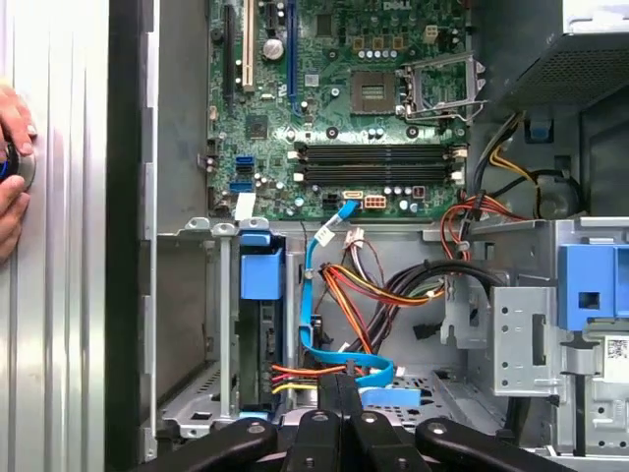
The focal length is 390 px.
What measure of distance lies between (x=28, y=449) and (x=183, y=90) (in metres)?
0.397

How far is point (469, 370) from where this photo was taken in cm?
35.3

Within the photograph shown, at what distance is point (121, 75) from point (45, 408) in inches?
14.41

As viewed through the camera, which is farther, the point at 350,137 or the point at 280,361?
the point at 350,137

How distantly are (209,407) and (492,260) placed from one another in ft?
0.760

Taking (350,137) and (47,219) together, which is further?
(47,219)

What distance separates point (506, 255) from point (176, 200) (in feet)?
0.838

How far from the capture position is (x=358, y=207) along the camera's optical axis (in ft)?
1.172

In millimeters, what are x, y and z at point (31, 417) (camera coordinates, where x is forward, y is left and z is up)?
(400, 294, -183)

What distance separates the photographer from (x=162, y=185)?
0.948 feet

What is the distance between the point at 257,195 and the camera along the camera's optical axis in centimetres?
36.9

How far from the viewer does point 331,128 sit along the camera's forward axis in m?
0.365

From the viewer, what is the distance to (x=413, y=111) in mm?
359

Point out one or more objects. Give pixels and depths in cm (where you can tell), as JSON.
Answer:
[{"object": "blue data cable", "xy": [307, 305]}, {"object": "disk", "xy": [263, 339], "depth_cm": 23.1}]

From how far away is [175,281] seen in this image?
0.310m

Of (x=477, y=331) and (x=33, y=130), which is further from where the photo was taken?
(x=33, y=130)

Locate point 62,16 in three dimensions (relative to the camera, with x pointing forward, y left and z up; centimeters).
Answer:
(40.4, 26.5, 23.6)

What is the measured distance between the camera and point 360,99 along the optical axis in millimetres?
364
